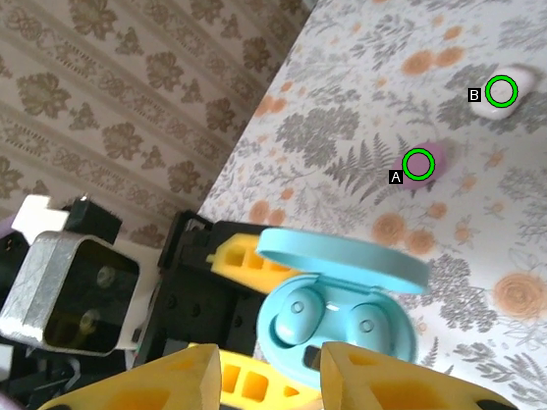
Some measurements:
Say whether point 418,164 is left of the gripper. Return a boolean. False
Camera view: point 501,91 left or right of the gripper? Right.
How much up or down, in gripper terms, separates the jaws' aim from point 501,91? 20 millimeters up.
